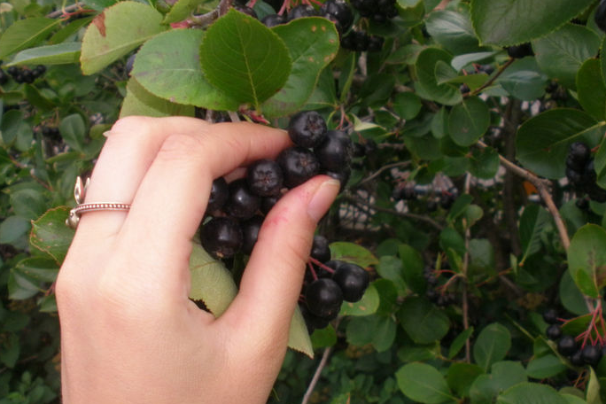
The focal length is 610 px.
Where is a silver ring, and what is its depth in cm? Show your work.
Location: (89, 205)
Endpoints: (69, 211), (129, 204)
Size in pixels = √((129 − 69)² + (211 − 204)²) = 60 px
Physical size ≈ 2.1 cm
Distance from the camera = focal length × physical size / size in pixels = 610 × 2.1 / 60 = 21.4 cm
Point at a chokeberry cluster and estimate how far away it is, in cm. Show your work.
Location: (263, 194)
Endpoints: (291, 118), (314, 329)
Size in pixels = √((314 − 291)² + (329 − 118)²) = 212 px
Physical size ≈ 7.6 cm
Distance from the camera = focal length × physical size / size in pixels = 610 × 7.6 / 212 = 21.9 cm
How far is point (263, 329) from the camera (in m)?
0.206
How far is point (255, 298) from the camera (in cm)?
20.4
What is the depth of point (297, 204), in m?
0.209
